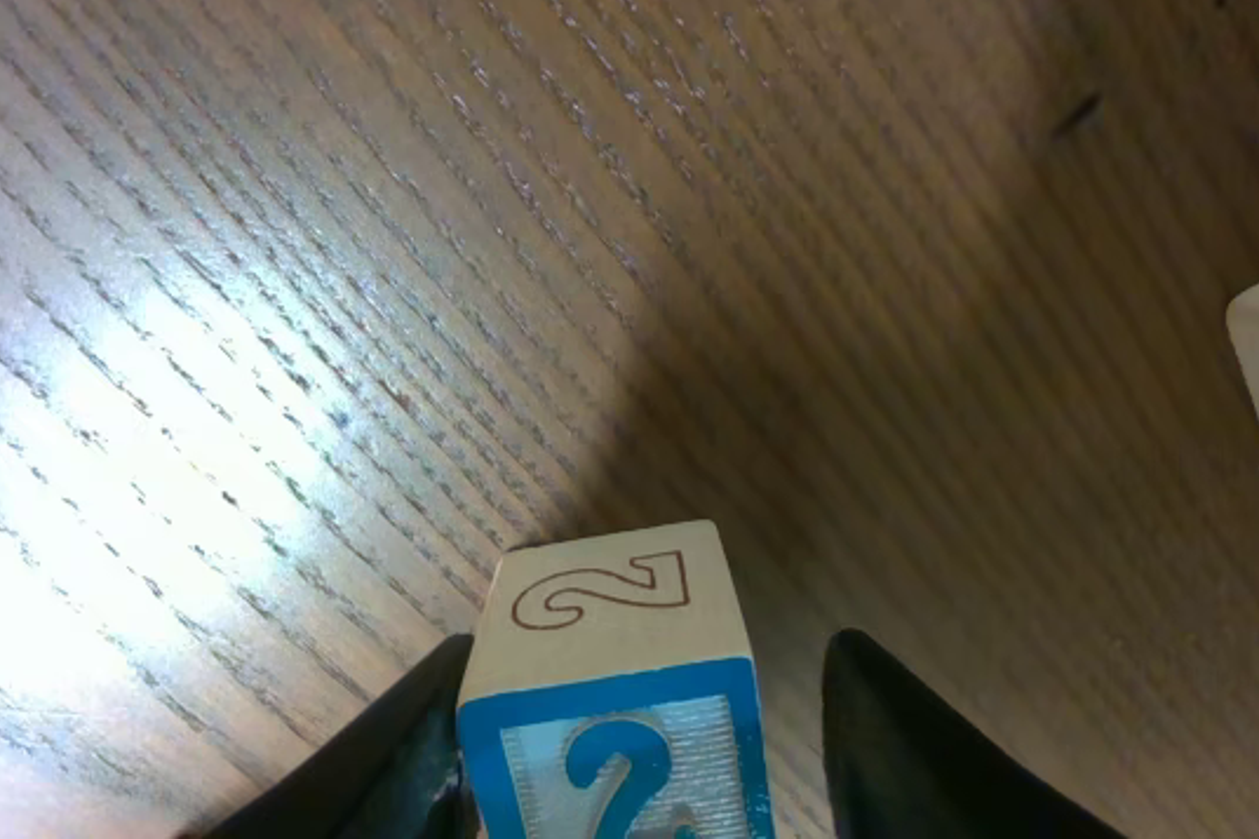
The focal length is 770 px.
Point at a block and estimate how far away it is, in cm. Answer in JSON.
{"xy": [609, 689], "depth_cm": 7.3}
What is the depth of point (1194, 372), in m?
0.098
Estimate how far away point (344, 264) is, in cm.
9.0
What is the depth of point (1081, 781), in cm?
11.8
